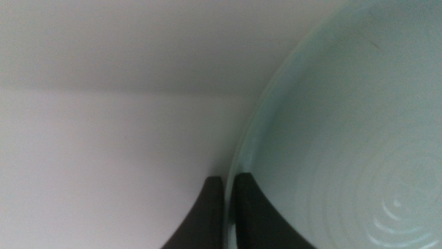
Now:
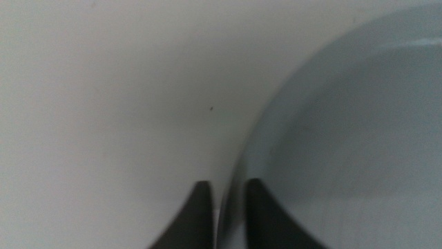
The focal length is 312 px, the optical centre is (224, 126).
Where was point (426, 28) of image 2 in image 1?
out of view
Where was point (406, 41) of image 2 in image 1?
out of view
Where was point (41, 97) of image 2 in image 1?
out of view
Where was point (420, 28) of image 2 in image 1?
out of view
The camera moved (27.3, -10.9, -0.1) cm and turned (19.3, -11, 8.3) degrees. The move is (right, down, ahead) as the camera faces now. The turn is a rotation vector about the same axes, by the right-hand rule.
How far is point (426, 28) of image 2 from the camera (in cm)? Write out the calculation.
Match in image 1: out of view, so can't triangulate
Estimated depth ≈ 14.4 cm
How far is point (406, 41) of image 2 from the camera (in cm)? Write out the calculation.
Match in image 1: out of view, so can't triangulate
Estimated depth ≈ 14.4 cm
